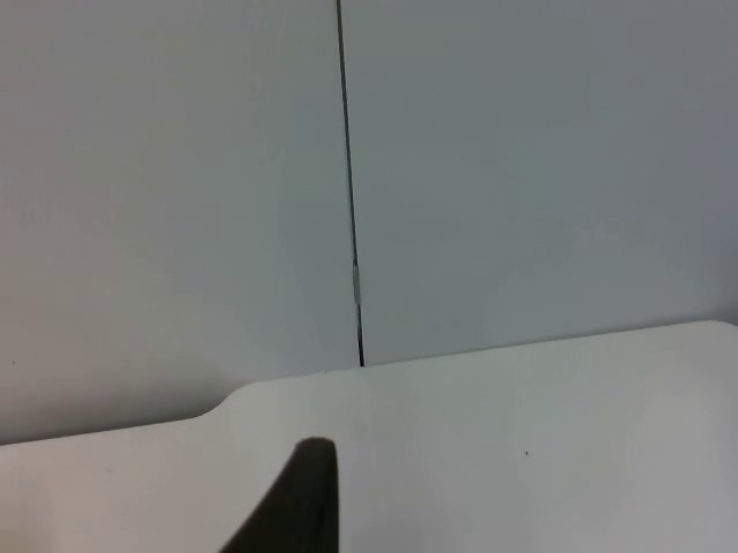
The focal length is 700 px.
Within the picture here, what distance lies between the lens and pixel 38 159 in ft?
1.448

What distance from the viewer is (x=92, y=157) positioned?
1.462ft

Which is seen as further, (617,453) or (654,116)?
(617,453)

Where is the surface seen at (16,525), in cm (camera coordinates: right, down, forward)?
(-29.0, 19.0, 58.7)

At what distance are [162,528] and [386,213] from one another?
1.038ft

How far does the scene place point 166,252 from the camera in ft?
1.706

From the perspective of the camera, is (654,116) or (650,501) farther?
(650,501)

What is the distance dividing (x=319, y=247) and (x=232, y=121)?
0.130 m

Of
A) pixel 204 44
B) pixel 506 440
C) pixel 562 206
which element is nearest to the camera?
pixel 204 44

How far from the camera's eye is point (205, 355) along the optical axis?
2.053 feet

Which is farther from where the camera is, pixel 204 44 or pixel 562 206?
pixel 562 206

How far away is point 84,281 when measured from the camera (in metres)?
0.532

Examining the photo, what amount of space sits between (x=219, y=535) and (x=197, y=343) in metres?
0.160

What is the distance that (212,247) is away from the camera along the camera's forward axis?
1.714 ft

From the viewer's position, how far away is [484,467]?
1.976 ft

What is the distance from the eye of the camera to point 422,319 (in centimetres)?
62.9

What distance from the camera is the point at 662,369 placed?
0.660 meters

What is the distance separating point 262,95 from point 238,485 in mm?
336

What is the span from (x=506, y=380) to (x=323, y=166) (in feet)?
0.967

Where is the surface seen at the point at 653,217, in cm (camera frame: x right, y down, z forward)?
(22.8, -6.4, 56.5)

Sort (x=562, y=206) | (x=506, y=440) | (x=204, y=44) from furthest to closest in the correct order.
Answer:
(x=506, y=440) → (x=562, y=206) → (x=204, y=44)

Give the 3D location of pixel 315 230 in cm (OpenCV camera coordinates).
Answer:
(-3.9, -4.9, 52.3)

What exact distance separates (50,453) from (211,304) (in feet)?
0.694
